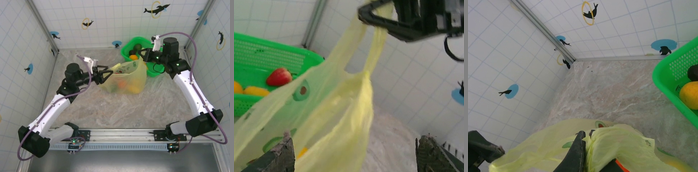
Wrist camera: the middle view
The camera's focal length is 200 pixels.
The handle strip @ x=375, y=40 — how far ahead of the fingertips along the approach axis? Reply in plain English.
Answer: About 17.9 centimeters along the axis.
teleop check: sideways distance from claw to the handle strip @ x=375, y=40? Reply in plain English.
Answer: Approximately 2.6 centimeters to the right.
